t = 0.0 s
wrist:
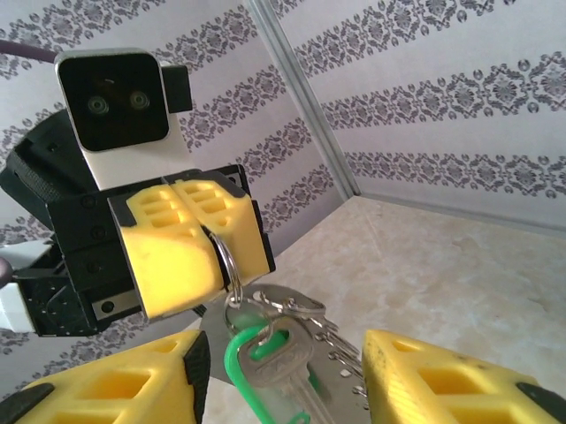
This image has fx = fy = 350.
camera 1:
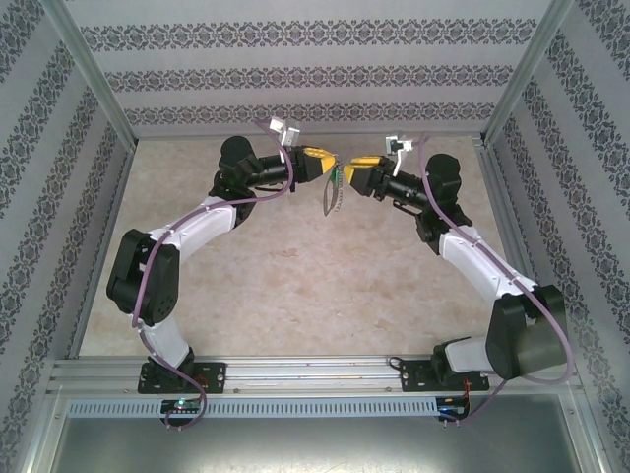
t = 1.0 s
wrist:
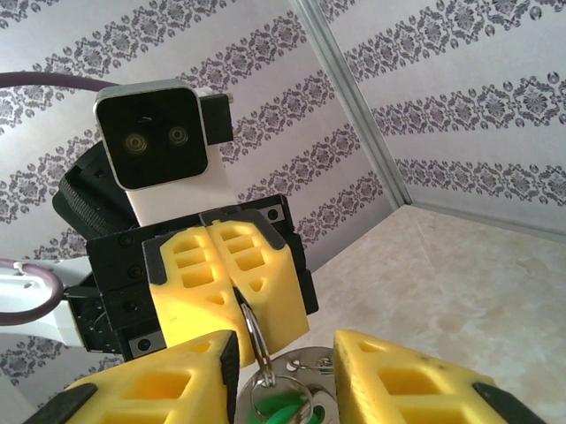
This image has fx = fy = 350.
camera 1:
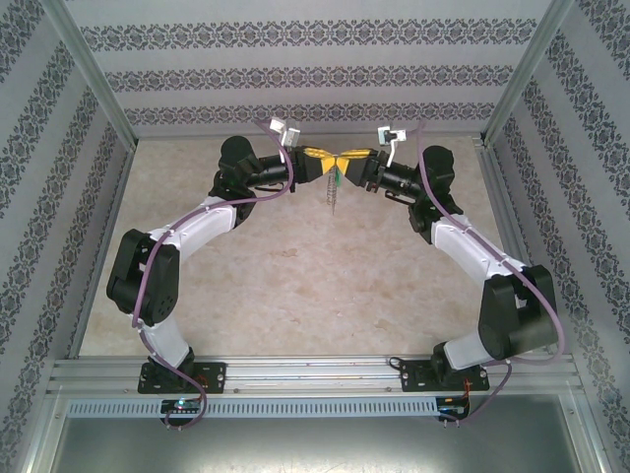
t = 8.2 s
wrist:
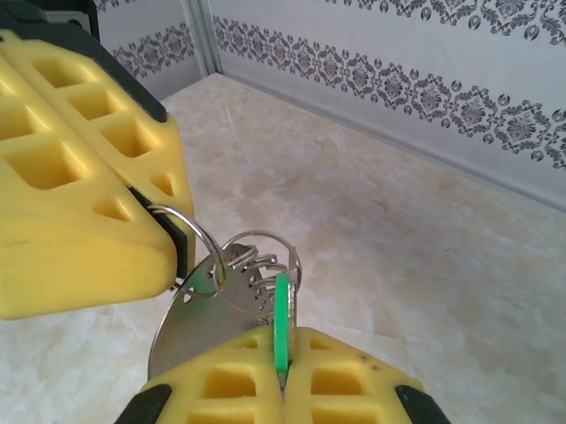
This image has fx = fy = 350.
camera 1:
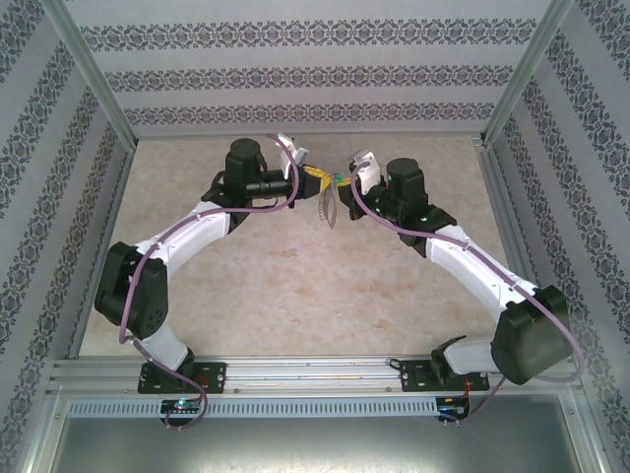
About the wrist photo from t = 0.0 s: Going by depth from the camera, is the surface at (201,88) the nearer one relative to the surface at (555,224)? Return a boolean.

false

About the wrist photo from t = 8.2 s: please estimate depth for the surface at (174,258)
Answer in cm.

7.2

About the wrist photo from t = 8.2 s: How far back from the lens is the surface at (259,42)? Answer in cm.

66.6

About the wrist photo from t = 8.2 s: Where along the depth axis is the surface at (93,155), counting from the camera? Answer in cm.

7.1

